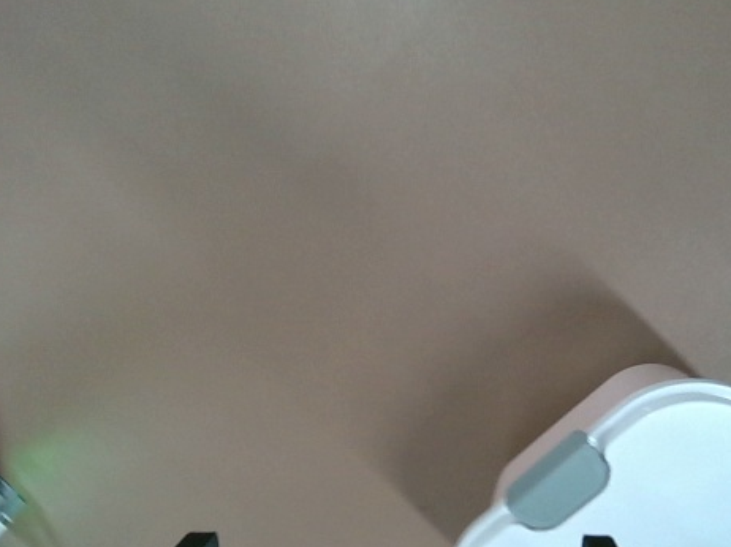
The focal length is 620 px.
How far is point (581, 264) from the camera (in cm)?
48.7
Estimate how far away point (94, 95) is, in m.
0.51
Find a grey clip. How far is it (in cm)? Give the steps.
Location: (554, 479)
Edges: (515, 519), (599, 452)
Apparent size = √((599 - 515)² + (519 - 452)²) = 107 px
True size ≈ 6.5 cm
Distance = focal length · true size / apparent size = 620 · 6.5 / 107 = 37.7 cm
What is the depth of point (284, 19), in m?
0.47
